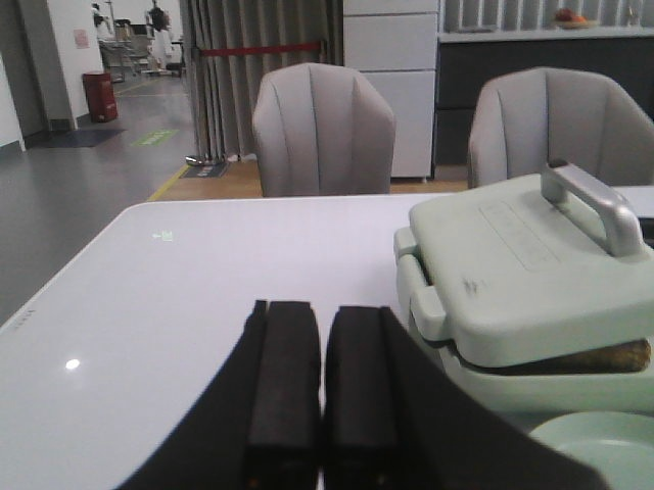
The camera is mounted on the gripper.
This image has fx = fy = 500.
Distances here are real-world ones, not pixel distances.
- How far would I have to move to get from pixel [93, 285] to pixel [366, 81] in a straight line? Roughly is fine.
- 1.3m
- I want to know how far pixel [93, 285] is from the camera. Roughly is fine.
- 0.6m
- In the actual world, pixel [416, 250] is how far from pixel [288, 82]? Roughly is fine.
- 1.3m
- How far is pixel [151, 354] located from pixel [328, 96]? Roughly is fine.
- 1.3m
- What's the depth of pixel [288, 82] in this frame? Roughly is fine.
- 1.7m
